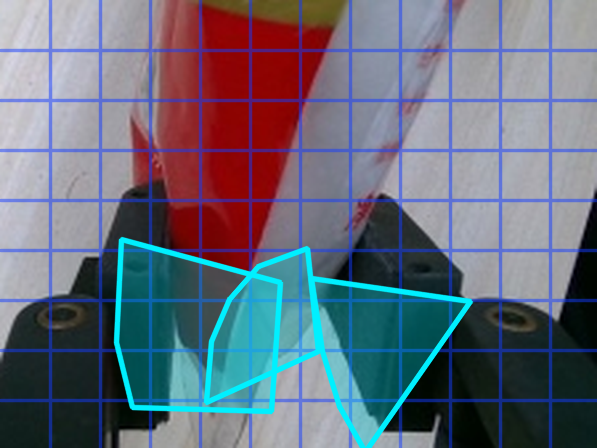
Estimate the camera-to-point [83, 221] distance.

20.0cm

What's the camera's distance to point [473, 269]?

21.7cm

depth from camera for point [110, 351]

6.8cm

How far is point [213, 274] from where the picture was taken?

8.9cm

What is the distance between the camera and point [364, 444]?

19.8cm

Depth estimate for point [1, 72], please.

20.7cm

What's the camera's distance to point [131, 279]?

7.9cm

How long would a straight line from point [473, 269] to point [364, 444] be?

7.3cm

